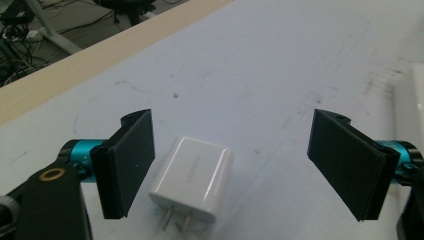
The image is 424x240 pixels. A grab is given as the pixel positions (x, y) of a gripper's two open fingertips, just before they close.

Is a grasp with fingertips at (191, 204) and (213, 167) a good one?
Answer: No

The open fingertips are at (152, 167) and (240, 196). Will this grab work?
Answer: Yes

